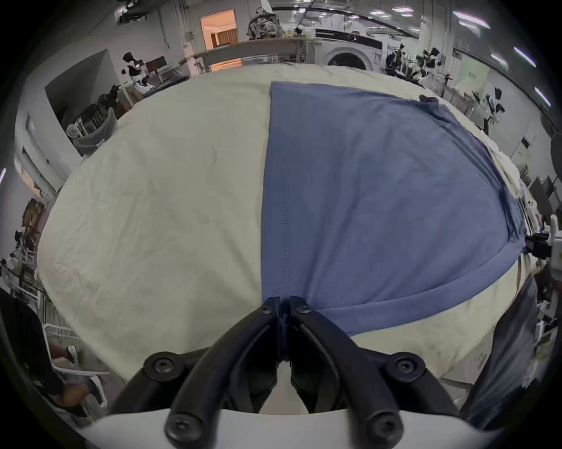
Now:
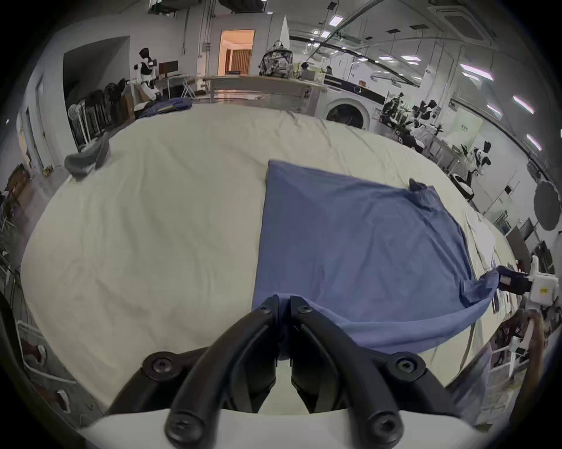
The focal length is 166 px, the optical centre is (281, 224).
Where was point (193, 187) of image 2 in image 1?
[198, 109]
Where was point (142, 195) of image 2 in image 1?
[148, 131]
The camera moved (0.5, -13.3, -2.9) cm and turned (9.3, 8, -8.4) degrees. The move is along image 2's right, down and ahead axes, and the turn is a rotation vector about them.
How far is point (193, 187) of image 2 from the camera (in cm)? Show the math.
Match in image 1: (198, 109)
Lens distortion: too large to triangulate
Estimated depth ≈ 28.5 cm
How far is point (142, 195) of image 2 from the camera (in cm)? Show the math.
Match in image 1: (148, 131)
Lens distortion: too large to triangulate
Estimated depth ≈ 25.0 cm
